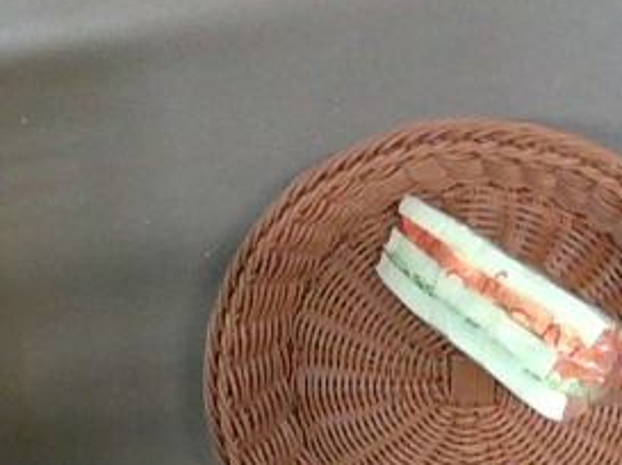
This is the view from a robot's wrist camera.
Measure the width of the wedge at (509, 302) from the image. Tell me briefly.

A grasp on the wedge at (509, 302) requires a jaw opening of about 4.9 centimeters.

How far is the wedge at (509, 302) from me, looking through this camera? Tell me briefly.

In camera coordinates, the wedge at (509, 302) has a depth of 40.6 centimeters.

